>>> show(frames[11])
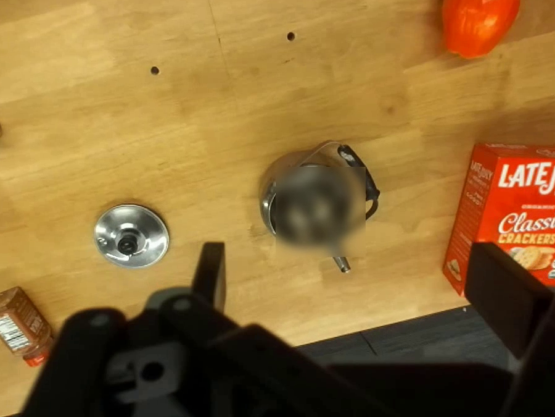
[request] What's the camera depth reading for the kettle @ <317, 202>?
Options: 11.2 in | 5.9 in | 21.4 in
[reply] 21.4 in
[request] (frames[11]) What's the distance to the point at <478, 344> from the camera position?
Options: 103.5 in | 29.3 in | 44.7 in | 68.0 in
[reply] 68.0 in
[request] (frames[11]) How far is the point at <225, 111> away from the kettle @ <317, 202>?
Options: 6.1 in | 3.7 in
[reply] 6.1 in
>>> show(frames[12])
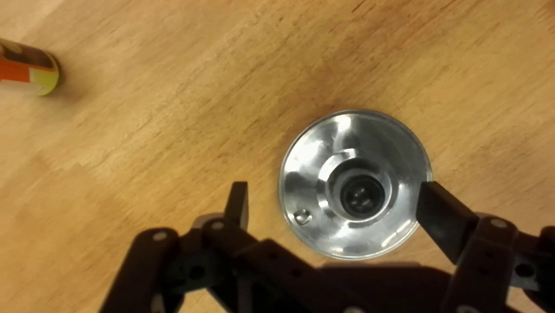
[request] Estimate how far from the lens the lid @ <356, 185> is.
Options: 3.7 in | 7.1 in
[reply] 7.1 in
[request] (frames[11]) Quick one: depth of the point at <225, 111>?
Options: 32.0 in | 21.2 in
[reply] 21.2 in
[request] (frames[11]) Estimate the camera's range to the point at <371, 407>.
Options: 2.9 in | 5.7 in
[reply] 2.9 in
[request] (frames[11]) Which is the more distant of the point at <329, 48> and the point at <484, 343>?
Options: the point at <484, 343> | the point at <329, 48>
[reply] the point at <484, 343>
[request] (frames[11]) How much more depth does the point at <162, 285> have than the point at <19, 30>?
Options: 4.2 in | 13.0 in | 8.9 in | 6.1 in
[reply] 6.1 in
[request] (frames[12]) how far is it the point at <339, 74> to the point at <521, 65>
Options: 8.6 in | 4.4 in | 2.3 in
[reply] 4.4 in
